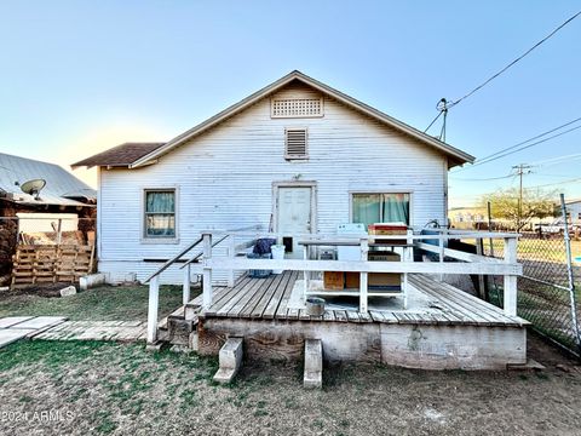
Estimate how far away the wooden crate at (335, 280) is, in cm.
374.4
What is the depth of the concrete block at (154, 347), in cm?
360.9
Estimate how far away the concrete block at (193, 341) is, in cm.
364.3
